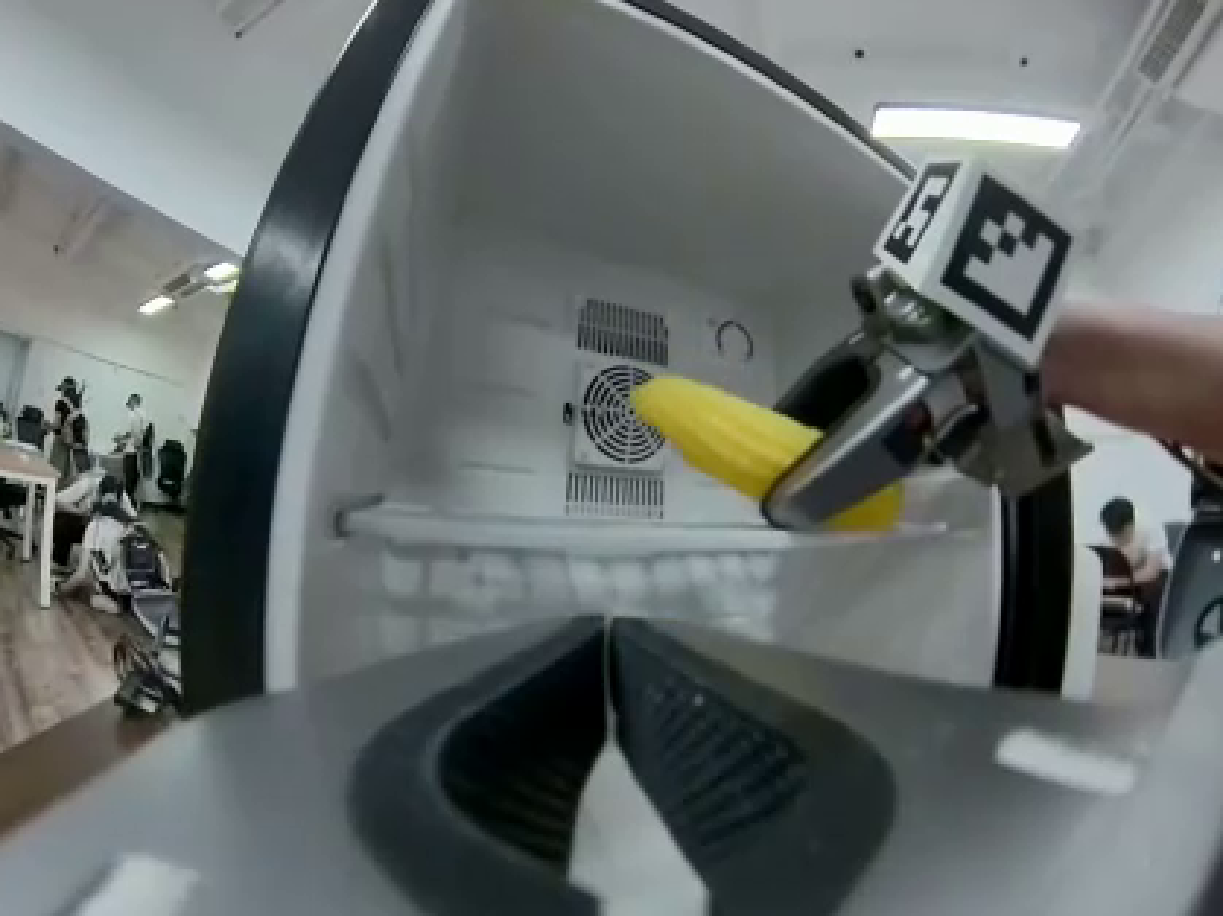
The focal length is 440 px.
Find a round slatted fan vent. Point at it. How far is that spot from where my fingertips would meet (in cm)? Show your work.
Where the fingertips would meet: at (628, 603), depth ≈ 11.0 cm
Round slatted fan vent: at (620, 436), depth ≈ 37.2 cm
Ahead = object depth − fingertip depth = 37.2 − 11.0 = 26.2 cm
Right of the fingertips ≈ 1.1 cm
Down from the fingertips ≈ -2.4 cm
Distance = √(ahead² + right² + down²) = √(26.2² + 1.1² + (-2.4)²) = 26.3 cm
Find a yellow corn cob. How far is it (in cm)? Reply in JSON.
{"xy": [737, 441], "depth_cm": 21.2}
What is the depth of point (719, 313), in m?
0.44
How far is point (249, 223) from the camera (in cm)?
212.6
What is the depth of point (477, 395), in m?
0.33
